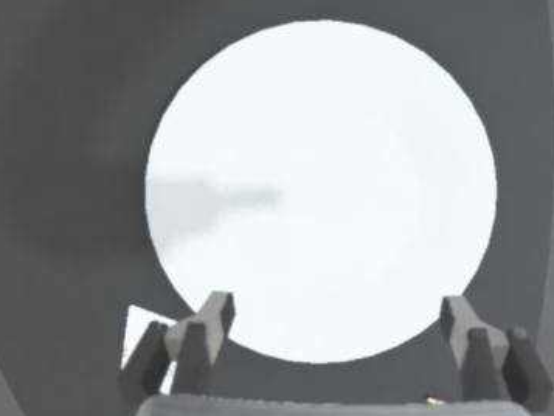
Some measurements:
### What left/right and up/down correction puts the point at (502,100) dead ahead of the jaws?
Right by 12.3cm, then up by 6.4cm.

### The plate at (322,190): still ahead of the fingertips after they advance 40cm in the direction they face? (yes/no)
No.

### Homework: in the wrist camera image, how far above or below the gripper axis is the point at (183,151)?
Up by 2.7cm.

